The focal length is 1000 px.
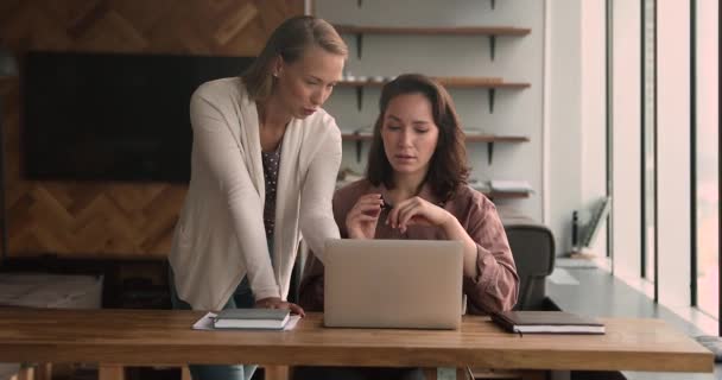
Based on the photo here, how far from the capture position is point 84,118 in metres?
6.28

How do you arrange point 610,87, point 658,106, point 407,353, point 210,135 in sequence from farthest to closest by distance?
point 610,87 → point 658,106 → point 210,135 → point 407,353

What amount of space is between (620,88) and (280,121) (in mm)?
3913

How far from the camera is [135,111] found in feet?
20.6

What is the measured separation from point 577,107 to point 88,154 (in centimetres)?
314

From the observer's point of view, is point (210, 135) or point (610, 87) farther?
point (610, 87)

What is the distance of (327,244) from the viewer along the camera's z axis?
1921mm

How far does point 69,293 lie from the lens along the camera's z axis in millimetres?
4988

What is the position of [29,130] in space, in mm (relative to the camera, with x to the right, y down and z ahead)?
(-2086, -377, 6273)

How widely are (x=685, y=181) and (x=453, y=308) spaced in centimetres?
276

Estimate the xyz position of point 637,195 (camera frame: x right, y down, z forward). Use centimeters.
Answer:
(157, 3, 566)

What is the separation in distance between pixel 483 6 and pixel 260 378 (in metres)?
3.05

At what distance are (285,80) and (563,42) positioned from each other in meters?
4.38

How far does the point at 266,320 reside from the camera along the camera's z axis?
1.96m

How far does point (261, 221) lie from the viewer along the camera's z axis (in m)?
2.23

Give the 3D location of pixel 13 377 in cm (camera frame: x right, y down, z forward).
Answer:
(-127, 68, 363)

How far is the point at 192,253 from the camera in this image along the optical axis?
243 cm

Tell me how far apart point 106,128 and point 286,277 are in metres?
4.10

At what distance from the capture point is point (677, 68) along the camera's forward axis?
14.5ft

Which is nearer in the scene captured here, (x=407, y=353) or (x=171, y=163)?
(x=407, y=353)

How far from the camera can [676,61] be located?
445 cm

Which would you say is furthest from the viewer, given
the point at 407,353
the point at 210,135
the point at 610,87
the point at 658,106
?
the point at 610,87

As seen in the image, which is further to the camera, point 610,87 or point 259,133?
point 610,87
